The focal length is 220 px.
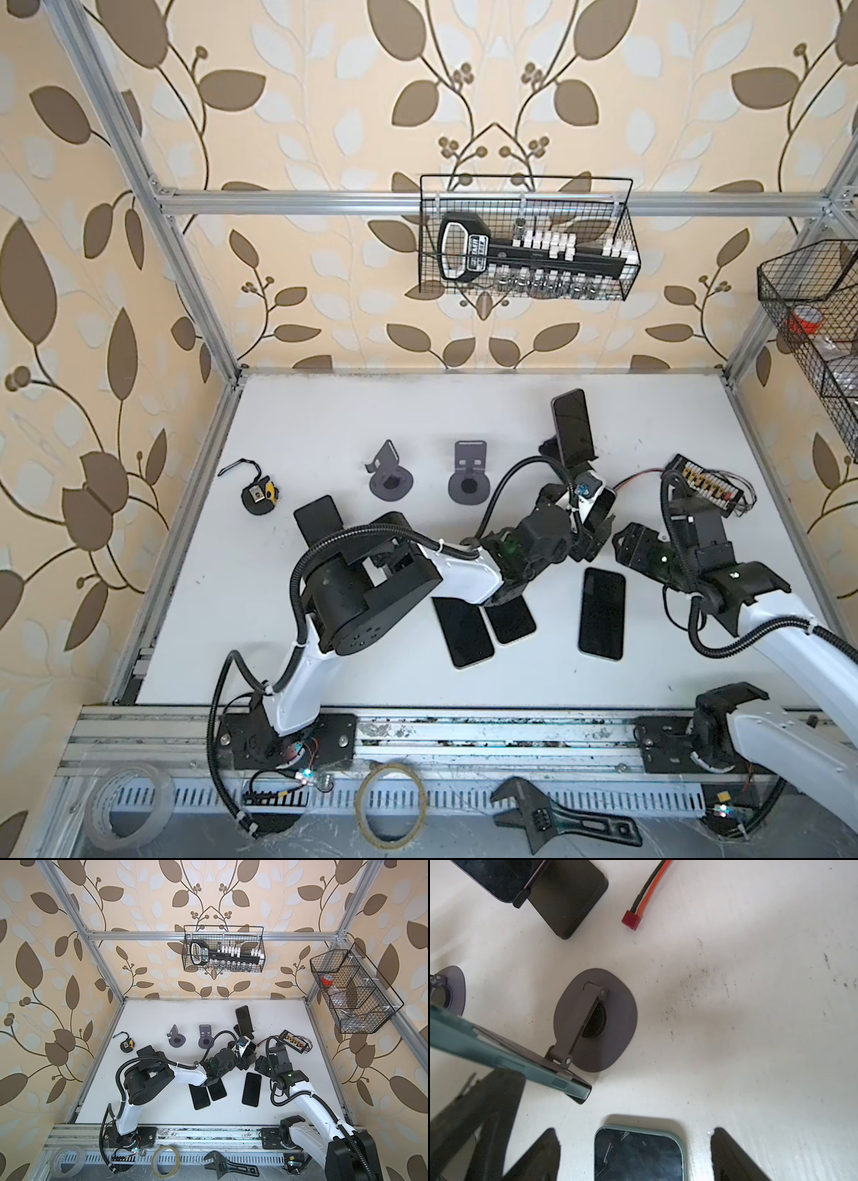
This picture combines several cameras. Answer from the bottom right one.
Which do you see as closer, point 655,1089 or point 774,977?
point 774,977

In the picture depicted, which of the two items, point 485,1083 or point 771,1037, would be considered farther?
point 771,1037

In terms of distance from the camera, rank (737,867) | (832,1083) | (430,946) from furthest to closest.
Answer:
1. (430,946)
2. (737,867)
3. (832,1083)

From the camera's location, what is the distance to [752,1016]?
15.6 centimetres

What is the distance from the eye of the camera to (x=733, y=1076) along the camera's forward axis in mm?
157

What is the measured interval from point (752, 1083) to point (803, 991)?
0.215 ft

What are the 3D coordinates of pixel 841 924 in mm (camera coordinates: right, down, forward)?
(125, -57, 144)

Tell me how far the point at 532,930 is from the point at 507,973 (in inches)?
2.15

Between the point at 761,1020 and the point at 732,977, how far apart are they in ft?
0.114

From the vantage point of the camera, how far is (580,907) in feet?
0.677

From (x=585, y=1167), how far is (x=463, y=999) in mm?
234

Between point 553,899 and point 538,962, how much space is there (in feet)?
0.203

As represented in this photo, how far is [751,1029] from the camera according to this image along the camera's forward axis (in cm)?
15.5

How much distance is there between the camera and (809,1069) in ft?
0.469

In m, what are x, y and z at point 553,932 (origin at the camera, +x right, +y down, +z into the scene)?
(-0.094, -0.086, 0.225)

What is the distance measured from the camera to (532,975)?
229mm

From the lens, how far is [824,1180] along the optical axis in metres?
0.136

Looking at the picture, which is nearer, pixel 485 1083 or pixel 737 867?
pixel 485 1083

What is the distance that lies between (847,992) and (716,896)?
0.346 ft

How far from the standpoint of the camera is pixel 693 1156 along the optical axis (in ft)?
0.525

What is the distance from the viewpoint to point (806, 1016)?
5.74 inches

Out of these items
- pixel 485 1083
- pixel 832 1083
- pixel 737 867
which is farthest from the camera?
pixel 737 867

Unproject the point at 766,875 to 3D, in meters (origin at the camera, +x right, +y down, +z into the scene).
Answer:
(0.088, -0.099, 0.161)
